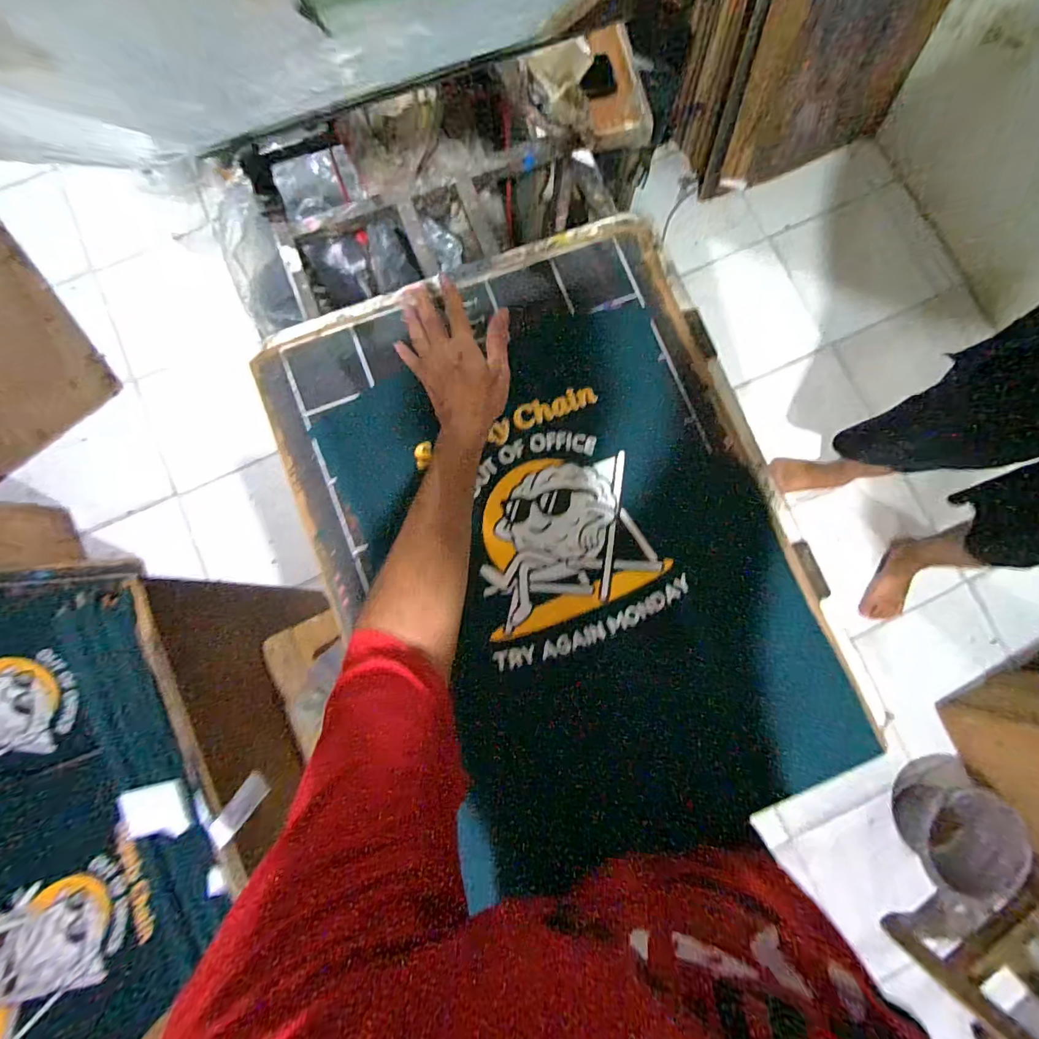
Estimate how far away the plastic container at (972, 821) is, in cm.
117.8
